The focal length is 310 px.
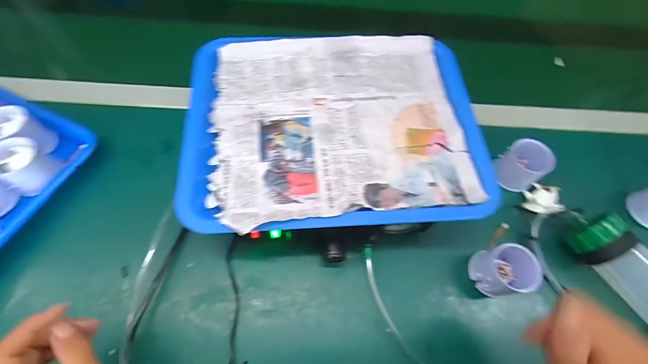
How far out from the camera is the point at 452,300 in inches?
14.53

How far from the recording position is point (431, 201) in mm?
323

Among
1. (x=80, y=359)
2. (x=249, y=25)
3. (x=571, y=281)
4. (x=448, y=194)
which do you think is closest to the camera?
(x=80, y=359)

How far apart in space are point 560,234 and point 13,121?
0.71 metres

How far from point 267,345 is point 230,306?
60mm

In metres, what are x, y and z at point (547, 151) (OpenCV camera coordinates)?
(0.289, -0.040, 0.401)

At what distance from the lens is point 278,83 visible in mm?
389

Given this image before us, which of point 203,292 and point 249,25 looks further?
point 249,25

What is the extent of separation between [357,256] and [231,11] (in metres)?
0.70

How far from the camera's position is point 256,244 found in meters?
0.37

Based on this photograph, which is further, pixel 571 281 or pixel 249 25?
pixel 249 25

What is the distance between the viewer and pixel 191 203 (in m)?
0.31

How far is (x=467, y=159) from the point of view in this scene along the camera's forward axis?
348 millimetres

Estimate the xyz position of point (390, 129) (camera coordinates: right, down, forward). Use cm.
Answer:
(7.8, -6.1, 36.2)

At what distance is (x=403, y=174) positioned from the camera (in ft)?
1.11

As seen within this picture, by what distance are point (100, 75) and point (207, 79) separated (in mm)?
919

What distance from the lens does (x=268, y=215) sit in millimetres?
296

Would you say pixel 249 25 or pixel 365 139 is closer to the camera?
pixel 365 139

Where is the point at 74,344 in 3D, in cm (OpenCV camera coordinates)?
(-19.5, 12.8, 23.8)

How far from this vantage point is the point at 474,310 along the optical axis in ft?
1.20

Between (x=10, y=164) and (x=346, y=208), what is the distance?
39.9 centimetres

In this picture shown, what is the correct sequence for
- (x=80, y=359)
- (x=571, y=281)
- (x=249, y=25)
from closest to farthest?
1. (x=80, y=359)
2. (x=571, y=281)
3. (x=249, y=25)

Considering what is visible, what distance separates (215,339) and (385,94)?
0.35 meters
